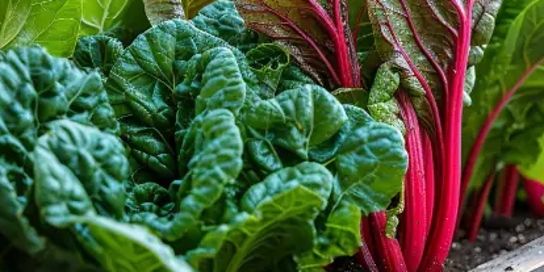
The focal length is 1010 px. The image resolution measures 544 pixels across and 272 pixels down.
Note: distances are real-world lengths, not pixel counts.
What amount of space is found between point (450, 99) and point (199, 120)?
0.26m

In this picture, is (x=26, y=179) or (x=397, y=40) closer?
(x=26, y=179)

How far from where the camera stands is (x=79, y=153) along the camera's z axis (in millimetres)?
608

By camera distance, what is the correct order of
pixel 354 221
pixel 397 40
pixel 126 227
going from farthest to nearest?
pixel 397 40 > pixel 354 221 > pixel 126 227

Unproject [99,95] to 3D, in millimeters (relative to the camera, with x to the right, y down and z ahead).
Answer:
(-113, -27, 672)

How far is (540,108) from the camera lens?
0.99m

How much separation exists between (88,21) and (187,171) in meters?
0.21

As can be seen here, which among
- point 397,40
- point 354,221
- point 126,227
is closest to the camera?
point 126,227

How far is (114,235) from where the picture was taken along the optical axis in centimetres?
56

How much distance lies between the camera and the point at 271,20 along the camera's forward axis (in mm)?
776

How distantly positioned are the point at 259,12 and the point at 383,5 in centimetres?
9

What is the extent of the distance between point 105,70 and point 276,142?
0.16 meters

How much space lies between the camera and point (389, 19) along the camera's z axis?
769mm

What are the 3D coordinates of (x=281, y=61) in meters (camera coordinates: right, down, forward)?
(0.01, -0.06, 0.79)

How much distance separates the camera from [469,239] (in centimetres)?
100

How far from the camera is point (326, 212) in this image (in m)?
0.67

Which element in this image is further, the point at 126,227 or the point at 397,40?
the point at 397,40

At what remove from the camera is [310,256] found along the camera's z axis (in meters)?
0.66

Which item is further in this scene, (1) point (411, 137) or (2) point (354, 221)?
(1) point (411, 137)

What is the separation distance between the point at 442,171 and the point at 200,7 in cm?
25

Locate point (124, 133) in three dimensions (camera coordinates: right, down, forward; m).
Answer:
(-0.10, 0.00, 0.71)

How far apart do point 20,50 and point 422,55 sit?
12.5 inches

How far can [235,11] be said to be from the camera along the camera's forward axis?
80 centimetres
